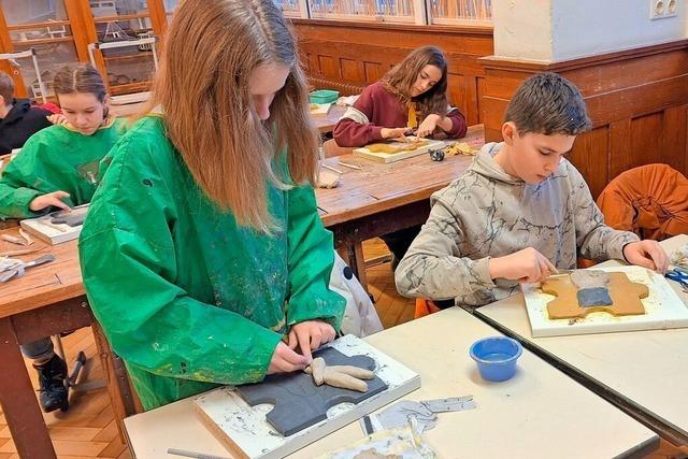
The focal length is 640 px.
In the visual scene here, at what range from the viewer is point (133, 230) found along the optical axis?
102 cm

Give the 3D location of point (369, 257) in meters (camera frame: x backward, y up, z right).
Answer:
(-3.76, -0.16, 0.15)

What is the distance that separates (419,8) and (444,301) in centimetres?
249

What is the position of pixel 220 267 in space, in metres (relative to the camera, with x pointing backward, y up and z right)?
(-1.16, -0.07, -0.22)

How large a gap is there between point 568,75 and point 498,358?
1.28 metres

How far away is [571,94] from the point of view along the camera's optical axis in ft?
4.98

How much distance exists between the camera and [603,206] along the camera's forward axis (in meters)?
2.24

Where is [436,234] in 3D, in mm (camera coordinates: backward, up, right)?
(-1584, -13, 230)

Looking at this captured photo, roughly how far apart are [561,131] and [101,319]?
1077 mm

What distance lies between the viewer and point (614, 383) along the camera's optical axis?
113 cm

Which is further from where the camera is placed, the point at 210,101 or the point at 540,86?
the point at 540,86

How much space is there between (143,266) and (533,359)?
0.74 m

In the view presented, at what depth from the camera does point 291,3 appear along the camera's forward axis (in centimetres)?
579

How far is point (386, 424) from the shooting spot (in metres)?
1.06

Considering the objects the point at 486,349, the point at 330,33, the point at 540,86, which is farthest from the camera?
the point at 330,33

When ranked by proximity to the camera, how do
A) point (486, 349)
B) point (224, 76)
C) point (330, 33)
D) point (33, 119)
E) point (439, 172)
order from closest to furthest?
point (224, 76) → point (486, 349) → point (439, 172) → point (33, 119) → point (330, 33)

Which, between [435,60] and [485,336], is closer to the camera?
[485,336]

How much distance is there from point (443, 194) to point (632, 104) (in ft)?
3.62

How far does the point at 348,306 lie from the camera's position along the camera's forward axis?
6.01 feet

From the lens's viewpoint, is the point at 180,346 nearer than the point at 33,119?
Yes

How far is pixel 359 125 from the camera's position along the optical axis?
287 cm

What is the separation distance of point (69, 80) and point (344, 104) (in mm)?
2086

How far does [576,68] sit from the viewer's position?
6.98ft
